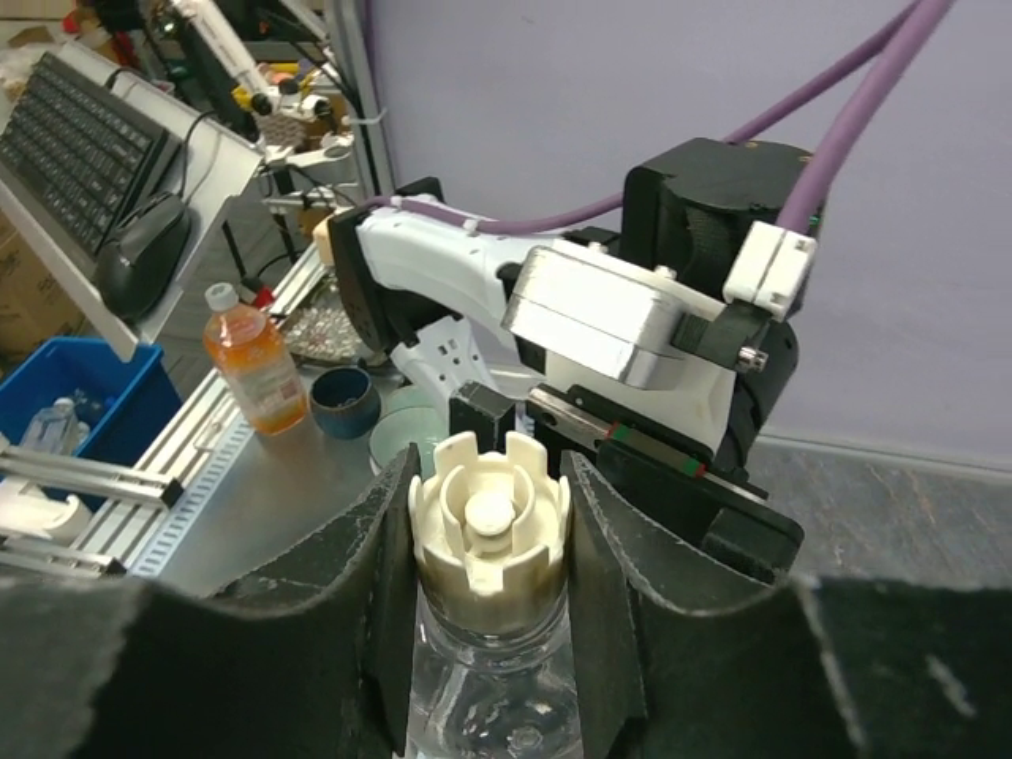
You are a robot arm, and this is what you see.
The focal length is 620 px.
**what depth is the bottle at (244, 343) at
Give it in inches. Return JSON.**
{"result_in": 27.5}

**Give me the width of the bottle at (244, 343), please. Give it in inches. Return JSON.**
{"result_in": 3.1}

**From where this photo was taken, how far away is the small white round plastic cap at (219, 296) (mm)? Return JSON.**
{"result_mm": 683}

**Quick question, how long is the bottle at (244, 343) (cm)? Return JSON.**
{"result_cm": 19.9}

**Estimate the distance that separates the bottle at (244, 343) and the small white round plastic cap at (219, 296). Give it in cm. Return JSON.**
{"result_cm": 5.8}

